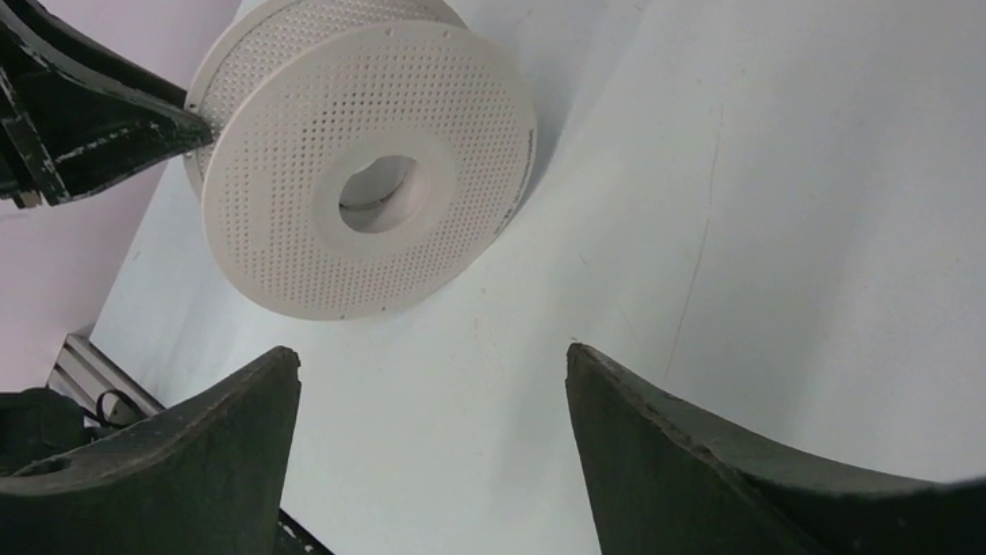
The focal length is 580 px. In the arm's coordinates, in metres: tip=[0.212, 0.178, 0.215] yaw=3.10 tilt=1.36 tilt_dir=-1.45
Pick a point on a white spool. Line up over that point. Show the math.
White spool: pixel (367, 163)
Spot straight below the gripper: (665, 453)
Error right in the image: about -0.092 m
Error up in the image: about 0.139 m
Image right, in the arm's axes = (cos(yaw), sin(yaw)) = (cos(3.10), sin(3.10)) = (-0.999, 0.042)
Image up, in the arm's axes = (-sin(yaw), cos(yaw)) = (-0.042, -0.999)
Move = error right * image right + error up * image up = -0.092 * (-0.999, 0.042) + 0.139 * (-0.042, -0.999) = (0.086, -0.143) m
Goal = tip + move = (0.212, 0.178) + (0.086, -0.143) = (0.298, 0.035) m
Length of the move = sqrt(0.086^2 + (-0.143)^2) = 0.167 m
Lined up to begin with (within 0.02 m)? 0.167 >= 0.02, so no
